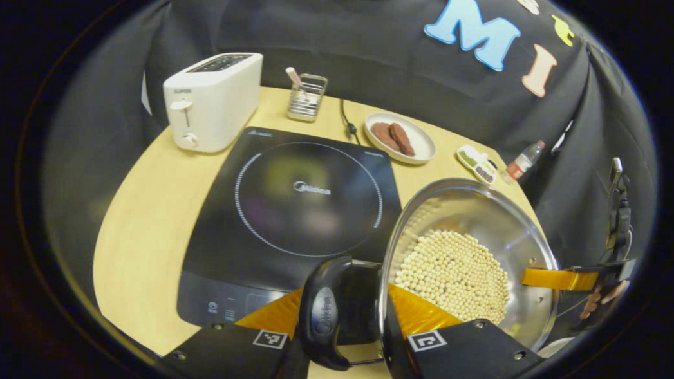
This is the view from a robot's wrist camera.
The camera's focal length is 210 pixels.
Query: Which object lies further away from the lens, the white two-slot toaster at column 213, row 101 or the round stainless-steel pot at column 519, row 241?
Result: The white two-slot toaster
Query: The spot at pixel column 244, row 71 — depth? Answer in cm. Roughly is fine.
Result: 32 cm
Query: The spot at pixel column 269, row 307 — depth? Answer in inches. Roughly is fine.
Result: 4 in
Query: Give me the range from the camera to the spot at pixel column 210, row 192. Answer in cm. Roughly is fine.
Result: 25 cm
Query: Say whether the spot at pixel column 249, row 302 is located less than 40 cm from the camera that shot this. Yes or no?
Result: Yes
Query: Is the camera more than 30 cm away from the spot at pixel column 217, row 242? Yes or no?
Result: No
